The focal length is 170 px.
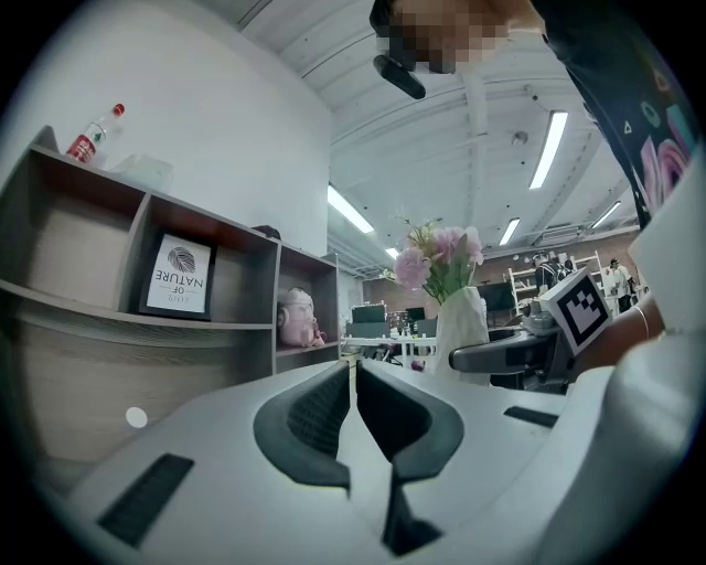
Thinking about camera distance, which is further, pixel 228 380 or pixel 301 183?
pixel 301 183

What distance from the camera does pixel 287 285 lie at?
577 mm

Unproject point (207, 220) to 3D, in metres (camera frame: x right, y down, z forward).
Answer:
(-0.307, -0.128, 0.272)

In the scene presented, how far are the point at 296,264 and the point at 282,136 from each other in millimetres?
611

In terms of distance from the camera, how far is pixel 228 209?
0.390 m

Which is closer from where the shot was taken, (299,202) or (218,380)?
(218,380)

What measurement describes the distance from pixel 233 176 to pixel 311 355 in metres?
0.687

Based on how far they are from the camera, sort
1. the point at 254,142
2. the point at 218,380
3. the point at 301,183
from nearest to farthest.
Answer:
the point at 218,380 → the point at 254,142 → the point at 301,183

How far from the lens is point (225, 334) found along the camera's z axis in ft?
1.176

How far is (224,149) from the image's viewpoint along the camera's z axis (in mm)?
356

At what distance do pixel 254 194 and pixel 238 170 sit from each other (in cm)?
9.5

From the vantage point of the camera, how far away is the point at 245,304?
428 millimetres

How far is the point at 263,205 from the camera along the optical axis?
49.3 cm

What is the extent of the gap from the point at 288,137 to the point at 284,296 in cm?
73.3

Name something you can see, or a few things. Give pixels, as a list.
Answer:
- vase (462,326)

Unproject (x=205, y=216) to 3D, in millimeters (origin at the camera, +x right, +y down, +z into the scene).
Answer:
(-303, -132, 261)

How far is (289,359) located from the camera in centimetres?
52.7

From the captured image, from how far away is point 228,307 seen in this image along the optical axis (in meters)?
0.385
